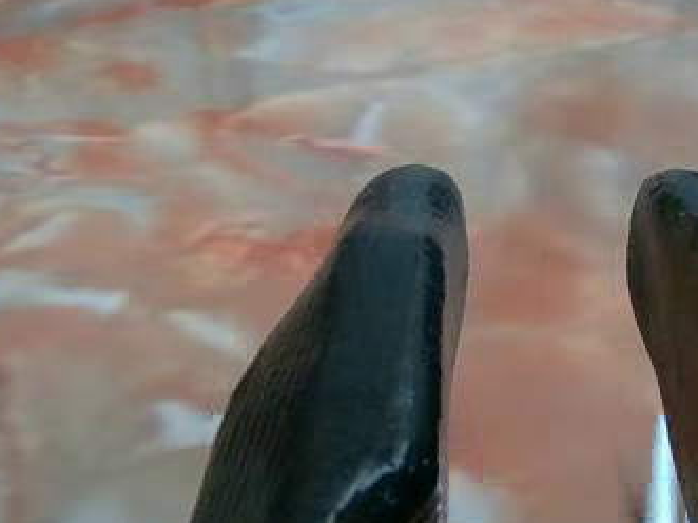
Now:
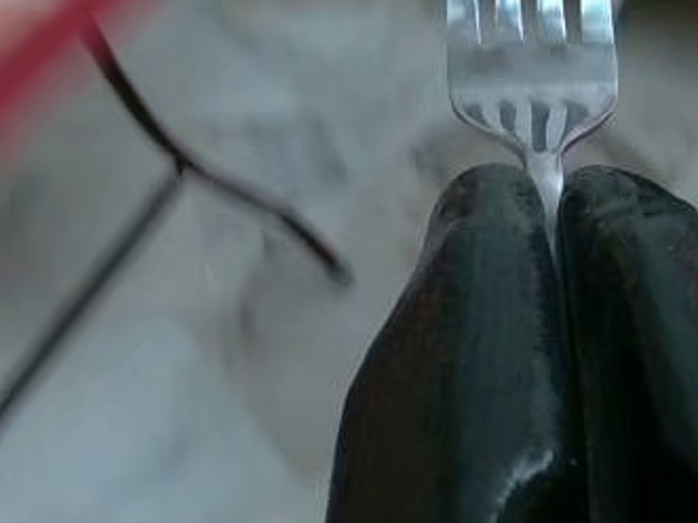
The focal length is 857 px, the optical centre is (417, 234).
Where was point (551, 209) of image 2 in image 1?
on the gripper
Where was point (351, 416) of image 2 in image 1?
on the gripper
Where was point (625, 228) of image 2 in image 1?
on the gripper
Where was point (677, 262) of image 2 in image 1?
on the gripper
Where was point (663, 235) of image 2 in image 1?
on the gripper
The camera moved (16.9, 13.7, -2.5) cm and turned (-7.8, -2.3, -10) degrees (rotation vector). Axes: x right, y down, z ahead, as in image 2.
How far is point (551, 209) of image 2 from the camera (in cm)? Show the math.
Same point in image 1: it moves with the camera, so can't triangulate
Depth by eye ≈ 10.1 cm
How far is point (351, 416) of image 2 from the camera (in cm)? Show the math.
Same point in image 1: it moves with the camera, so can't triangulate
Depth by eye ≈ 6.5 cm
